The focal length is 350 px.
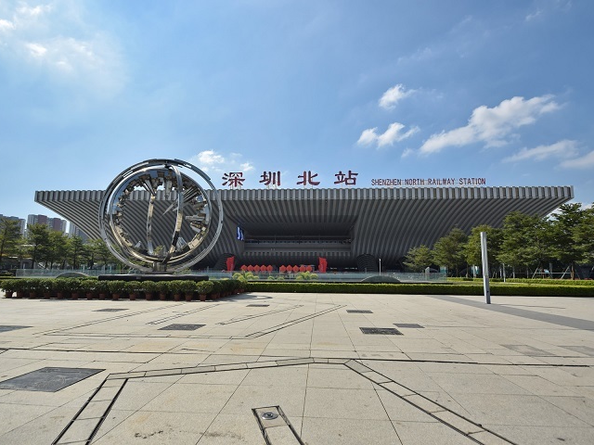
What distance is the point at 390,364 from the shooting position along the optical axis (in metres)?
6.34

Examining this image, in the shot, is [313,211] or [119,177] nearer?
[119,177]

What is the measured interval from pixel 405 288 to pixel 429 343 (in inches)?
731

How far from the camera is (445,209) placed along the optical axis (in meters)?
56.0

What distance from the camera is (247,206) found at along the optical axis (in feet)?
192

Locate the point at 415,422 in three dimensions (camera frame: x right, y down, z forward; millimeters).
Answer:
(1342, 2265, 3920)

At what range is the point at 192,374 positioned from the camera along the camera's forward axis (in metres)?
5.78

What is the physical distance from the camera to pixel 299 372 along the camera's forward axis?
5.88 meters

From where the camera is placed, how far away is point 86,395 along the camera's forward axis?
190 inches

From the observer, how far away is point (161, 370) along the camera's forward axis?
19.6ft

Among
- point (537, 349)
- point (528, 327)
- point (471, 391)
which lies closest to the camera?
point (471, 391)

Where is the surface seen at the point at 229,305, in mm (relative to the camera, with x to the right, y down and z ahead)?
(-3134, 3892, 16425)

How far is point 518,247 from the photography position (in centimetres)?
3914

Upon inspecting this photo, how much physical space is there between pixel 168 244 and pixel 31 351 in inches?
2380

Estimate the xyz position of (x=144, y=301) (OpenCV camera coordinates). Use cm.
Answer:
(-778, 406, 1804)

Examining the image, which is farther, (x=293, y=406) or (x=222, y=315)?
(x=222, y=315)

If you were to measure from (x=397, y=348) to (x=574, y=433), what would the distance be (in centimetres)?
419

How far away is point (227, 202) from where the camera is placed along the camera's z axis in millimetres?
57077

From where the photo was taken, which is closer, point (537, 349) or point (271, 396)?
point (271, 396)

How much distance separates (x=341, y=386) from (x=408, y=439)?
176 cm

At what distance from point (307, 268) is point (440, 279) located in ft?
80.2

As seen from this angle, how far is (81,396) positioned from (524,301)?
22.6 metres

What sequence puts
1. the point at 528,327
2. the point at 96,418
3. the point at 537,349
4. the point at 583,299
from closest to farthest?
the point at 96,418
the point at 537,349
the point at 528,327
the point at 583,299
